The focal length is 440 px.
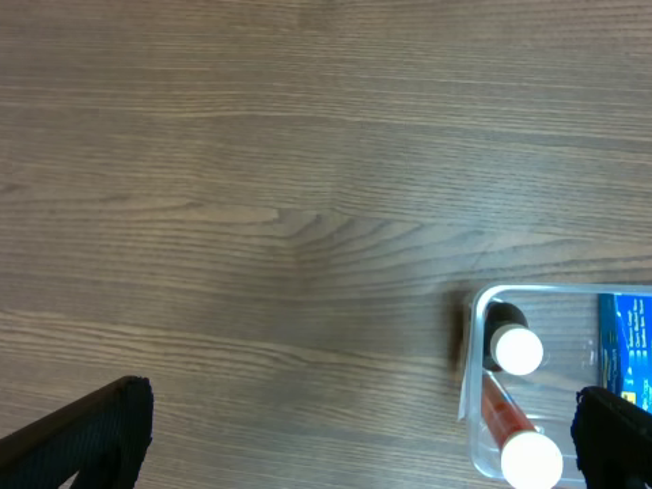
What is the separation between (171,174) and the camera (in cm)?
42.7

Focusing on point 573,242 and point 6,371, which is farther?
point 6,371

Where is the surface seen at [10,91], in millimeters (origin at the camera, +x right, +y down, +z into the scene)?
(-307, -149, 455)

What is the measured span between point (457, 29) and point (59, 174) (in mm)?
401

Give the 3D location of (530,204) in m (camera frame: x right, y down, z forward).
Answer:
(0.183, -0.036, 0.381)

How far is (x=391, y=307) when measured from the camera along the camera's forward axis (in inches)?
15.45

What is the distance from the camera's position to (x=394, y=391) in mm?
388

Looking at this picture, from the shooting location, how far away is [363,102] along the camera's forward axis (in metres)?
0.41

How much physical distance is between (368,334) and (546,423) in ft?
0.57

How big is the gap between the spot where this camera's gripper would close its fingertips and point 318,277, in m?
0.31

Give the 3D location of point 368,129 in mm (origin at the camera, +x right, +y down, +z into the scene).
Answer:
(40, -105, 404)

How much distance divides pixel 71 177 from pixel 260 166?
0.18 meters

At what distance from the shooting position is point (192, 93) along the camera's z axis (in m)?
0.43

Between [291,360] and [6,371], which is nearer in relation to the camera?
[291,360]

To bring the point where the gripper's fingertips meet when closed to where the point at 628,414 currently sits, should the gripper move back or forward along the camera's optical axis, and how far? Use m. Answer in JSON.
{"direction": "back", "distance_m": 0.021}

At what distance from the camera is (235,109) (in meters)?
0.42

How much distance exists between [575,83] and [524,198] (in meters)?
0.12

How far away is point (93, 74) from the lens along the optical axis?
44.4 centimetres

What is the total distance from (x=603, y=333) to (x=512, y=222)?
12.1cm

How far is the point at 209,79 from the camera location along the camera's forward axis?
1.403ft

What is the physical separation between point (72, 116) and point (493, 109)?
1.311ft

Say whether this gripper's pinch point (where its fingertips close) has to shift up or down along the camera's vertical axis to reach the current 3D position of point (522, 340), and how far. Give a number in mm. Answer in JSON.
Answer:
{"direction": "down", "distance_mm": 26}

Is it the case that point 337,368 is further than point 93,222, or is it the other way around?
point 93,222

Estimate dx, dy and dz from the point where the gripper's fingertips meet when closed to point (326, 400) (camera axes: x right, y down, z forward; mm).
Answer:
(-6, 105, 301)

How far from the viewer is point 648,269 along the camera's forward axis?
0.36 meters
